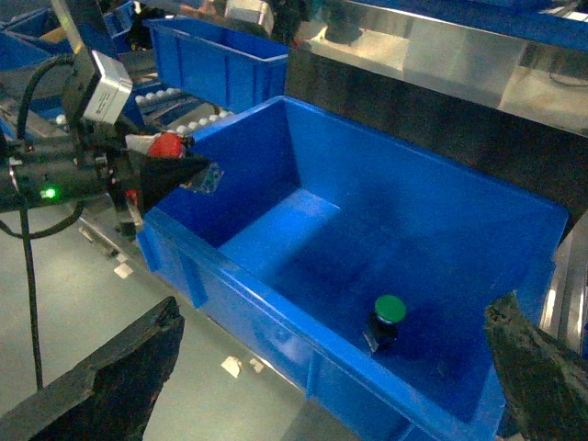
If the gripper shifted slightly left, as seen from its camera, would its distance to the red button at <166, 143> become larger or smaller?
smaller
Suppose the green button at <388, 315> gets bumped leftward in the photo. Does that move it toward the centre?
yes
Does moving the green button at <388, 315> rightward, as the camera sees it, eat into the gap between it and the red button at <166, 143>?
no
